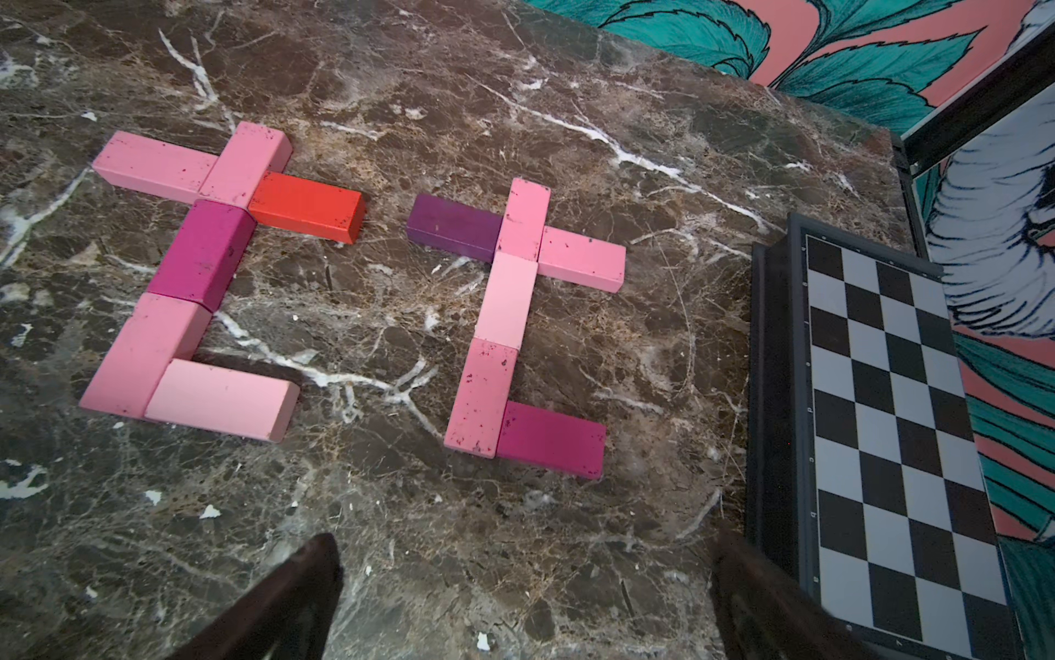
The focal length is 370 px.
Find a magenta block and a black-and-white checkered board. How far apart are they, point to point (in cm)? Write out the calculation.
Magenta block: pixel (195, 271), depth ~ 20.7 cm
Black-and-white checkered board: pixel (906, 557), depth ~ 19.8 cm
Difference in the image plane ~ 41.7 cm
Depth difference = 20.7 - 19.8 = 0.9 cm
Total distance = sqrt(difference in the image plane**2 + depth difference**2) = sqrt(41.7**2 + 0.9**2) = 41.7 cm
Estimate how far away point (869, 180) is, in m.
0.356
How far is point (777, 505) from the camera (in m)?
0.211
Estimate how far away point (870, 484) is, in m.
0.209
